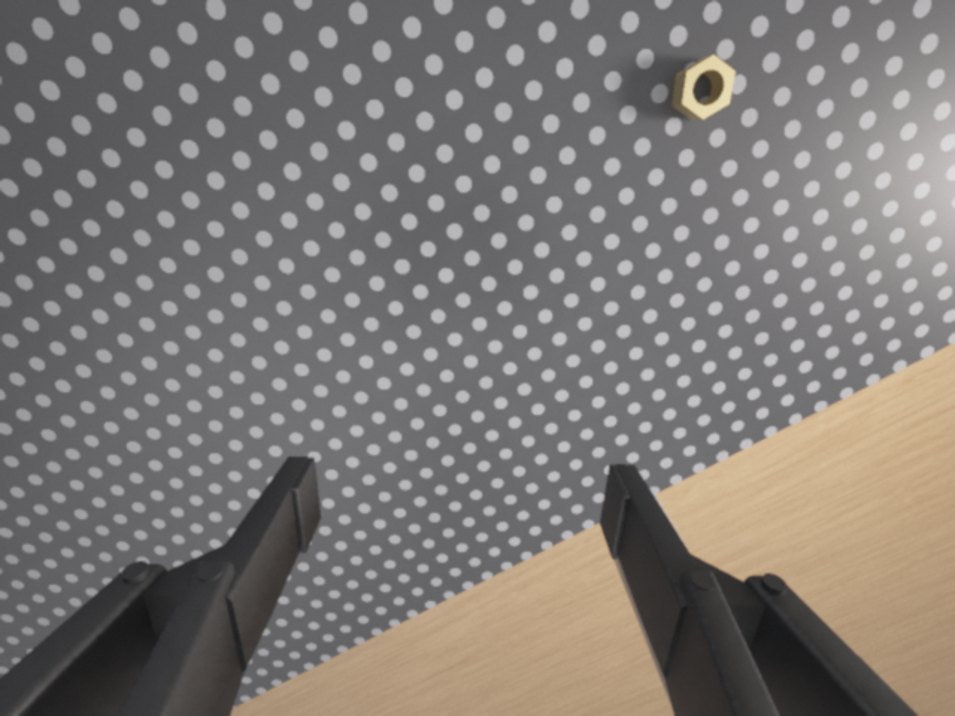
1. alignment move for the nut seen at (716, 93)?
right 103 mm, up 118 mm
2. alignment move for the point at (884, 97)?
right 178 mm, up 117 mm
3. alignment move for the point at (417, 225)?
left 21 mm, up 66 mm
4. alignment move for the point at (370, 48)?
left 36 mm, up 133 mm
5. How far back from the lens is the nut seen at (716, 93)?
~194 mm
